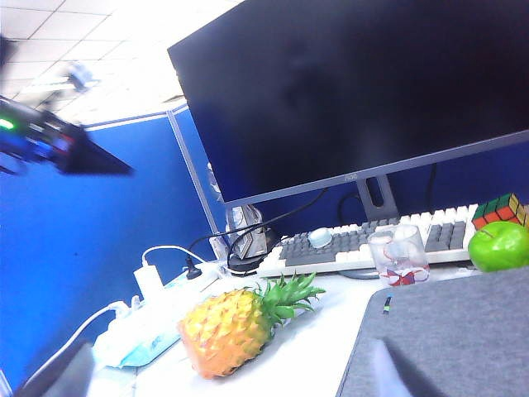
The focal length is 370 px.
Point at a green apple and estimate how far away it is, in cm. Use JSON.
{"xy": [498, 247], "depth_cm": 50.2}
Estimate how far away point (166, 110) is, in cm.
109.3
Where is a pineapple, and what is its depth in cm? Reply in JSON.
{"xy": [226, 330], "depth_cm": 50.5}
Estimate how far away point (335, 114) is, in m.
0.669
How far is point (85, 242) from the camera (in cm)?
83.6
